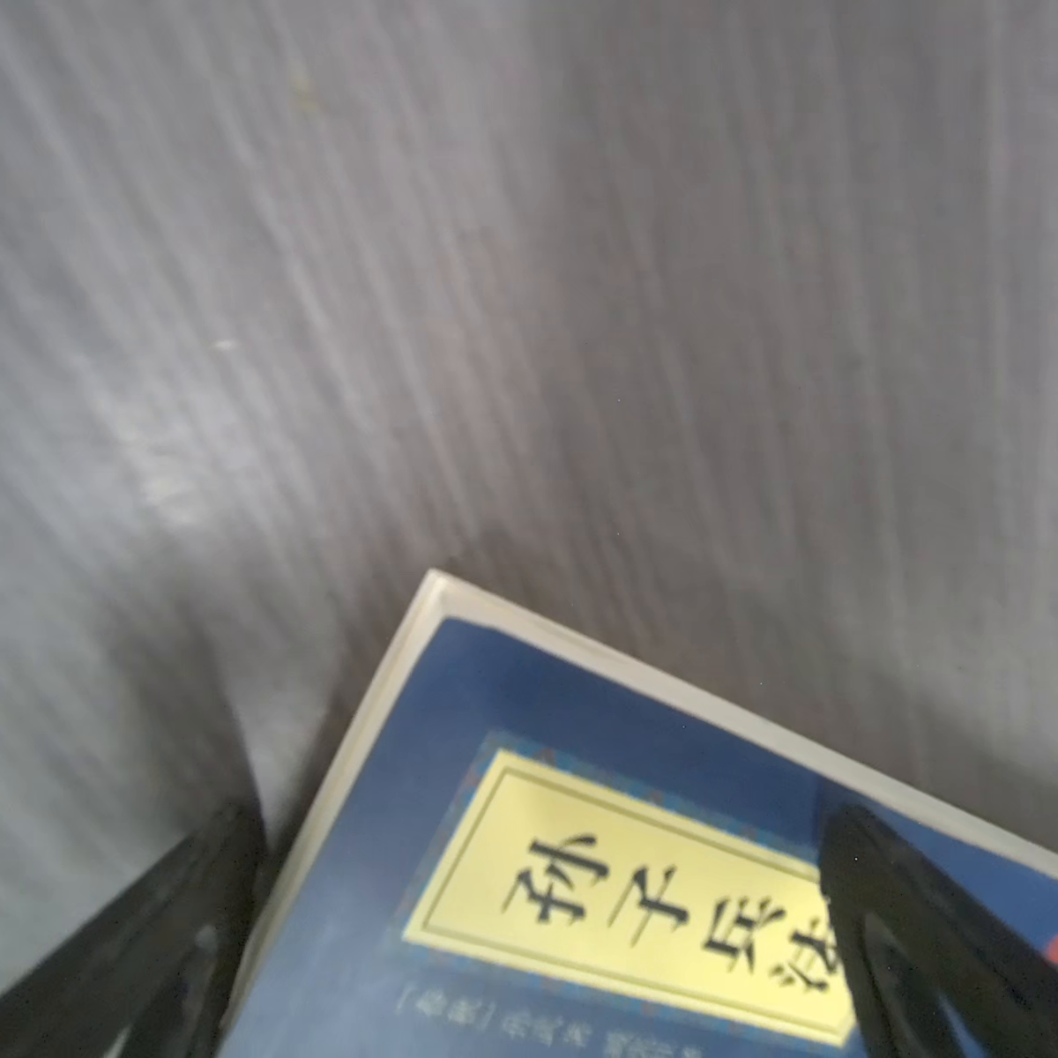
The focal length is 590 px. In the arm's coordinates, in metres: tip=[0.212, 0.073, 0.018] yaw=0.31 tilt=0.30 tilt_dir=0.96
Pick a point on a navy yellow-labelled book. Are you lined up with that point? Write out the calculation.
Navy yellow-labelled book: at (551, 875)
Spot straight below the gripper: (529, 848)
Error right in the picture ≈ 0.003 m
Error up in the picture ≈ -0.002 m
Picture right, in the arm's axes = (cos(yaw), sin(yaw)) = (cos(0.31), sin(0.31)) = (0.952, 0.305)
Picture up, in the arm's axes = (-sin(yaw), cos(yaw)) = (-0.305, 0.952)
Move = error right × picture right + error up × picture up = 0.003 × (0.952, 0.305) + (-0.002) × (-0.305, 0.952) = (0.003, -0.001) m
Goal = tip + move = (0.212, 0.073) + (0.003, -0.001) = (0.215, 0.072) m
Length of the move = √(0.003² + (-0.001)²) = 0.003 m
Lined up (within 0.02 m)? 0.003 < 0.02, so yes
